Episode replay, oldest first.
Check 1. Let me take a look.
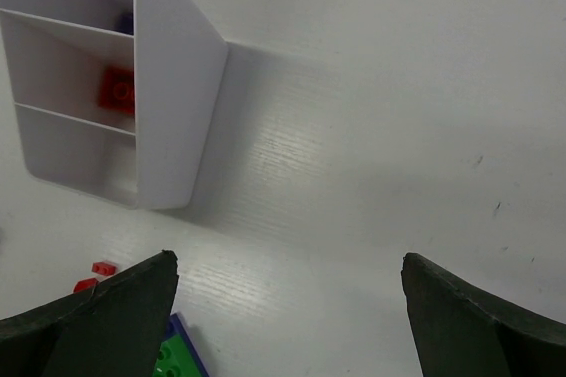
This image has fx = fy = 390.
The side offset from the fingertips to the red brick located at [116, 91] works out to 5.7 inches to the left.
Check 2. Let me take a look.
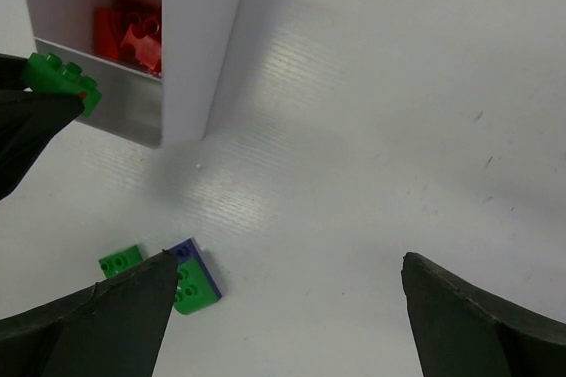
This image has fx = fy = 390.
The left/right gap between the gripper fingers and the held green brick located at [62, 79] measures 5.6 inches to the left.
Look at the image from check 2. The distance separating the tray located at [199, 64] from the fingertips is 7.6 inches.
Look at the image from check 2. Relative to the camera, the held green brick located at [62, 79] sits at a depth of 9.4 inches.
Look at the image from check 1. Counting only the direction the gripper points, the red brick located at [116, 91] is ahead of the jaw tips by 7.5 inches.
